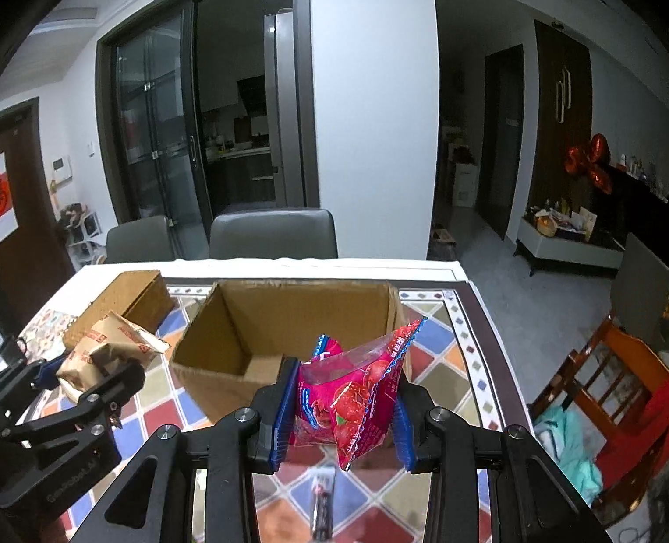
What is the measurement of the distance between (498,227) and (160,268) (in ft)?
9.780

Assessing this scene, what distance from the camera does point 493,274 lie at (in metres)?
1.892

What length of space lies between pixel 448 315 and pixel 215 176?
342.2 centimetres

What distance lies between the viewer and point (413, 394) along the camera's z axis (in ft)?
0.271

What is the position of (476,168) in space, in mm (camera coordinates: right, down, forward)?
(1770, -1333, 2893)

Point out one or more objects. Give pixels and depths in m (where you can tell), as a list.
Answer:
- dark wrapped snack [321,510]: 0.202 m
- wooden chair [608,383]
- gold pack [104,348]
- pink strawberry snack bag [349,396]: 0.082 m

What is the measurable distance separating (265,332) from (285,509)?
0.246 meters

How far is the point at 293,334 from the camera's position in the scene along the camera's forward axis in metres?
0.373

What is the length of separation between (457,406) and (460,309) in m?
0.229

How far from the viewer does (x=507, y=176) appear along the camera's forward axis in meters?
2.247

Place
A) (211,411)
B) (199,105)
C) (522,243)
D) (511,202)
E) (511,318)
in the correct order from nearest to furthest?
(211,411)
(199,105)
(511,318)
(522,243)
(511,202)

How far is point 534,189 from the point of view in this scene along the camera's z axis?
1783 millimetres

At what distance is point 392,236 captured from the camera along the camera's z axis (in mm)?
1440

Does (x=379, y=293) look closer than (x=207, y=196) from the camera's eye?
Yes

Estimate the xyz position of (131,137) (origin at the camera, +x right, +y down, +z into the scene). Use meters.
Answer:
(-1.402, -0.961, 1.309)

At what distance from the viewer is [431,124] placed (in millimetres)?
1099

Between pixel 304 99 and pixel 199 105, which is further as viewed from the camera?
pixel 199 105

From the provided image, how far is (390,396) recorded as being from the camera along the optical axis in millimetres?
83
